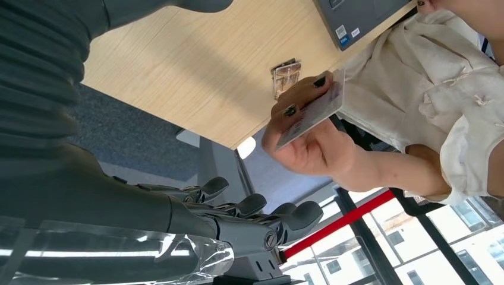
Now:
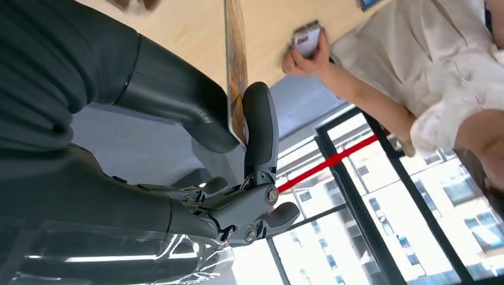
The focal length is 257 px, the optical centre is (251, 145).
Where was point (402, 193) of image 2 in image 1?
[441, 263]
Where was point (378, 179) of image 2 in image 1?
[413, 248]
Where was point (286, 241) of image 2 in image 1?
out of view
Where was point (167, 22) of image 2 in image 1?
[134, 56]
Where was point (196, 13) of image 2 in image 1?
[163, 48]
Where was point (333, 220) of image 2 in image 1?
out of view
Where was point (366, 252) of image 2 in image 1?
out of view
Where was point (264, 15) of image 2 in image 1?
[235, 52]
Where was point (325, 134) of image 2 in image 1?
[346, 194]
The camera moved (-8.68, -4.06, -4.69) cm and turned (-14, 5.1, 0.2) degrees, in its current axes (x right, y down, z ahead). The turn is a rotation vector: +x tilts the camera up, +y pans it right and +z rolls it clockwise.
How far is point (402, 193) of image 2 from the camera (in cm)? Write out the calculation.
Match in image 1: (441, 263)
Lens distortion: small
Without the rotation = (441, 263) rotated by (14, -5.1, -0.2) degrees = (396, 189)
Disparity in x = 396 − 402 = -6 px, too small to triangulate
Depth ≈ 311.9 cm
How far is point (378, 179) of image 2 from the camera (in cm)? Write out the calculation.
Match in image 1: (413, 248)
Lens distortion: small
Without the rotation = (413, 248) rotated by (14, -5.1, -0.2) degrees = (374, 177)
Disparity in x = 374 − 378 = -4 px, too small to triangulate
Depth ≈ 328.9 cm
